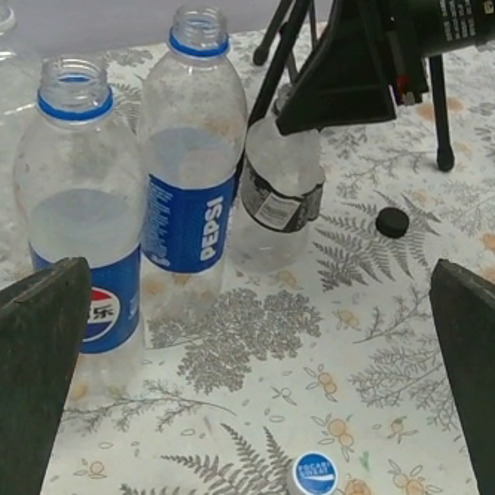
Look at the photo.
the black cap at 391,223 left-right relation to gripper: right
the bottle cap at 312,476 horizontal side vs hand: right
the black cap at 391,223 approach depth from fingertips (metres): 0.245
approach-axis distance from the fingertips to the bottle cap at 312,476 (metres): 0.016
